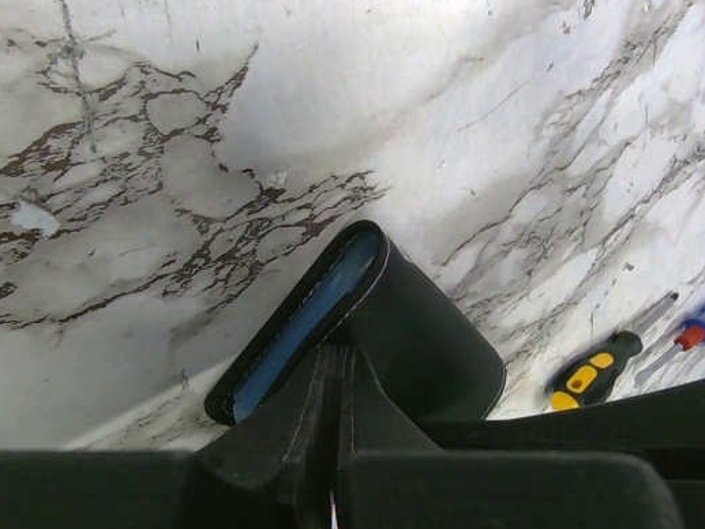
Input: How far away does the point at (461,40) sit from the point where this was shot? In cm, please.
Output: 15.7 centimetres
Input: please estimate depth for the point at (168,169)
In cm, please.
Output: 11.9 centimetres
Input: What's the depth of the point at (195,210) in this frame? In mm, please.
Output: 126 millimetres
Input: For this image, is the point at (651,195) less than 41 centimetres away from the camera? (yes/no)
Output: Yes
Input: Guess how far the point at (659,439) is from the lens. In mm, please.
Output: 120 millimetres
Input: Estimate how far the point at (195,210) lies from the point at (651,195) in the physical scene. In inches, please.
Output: 10.2 inches
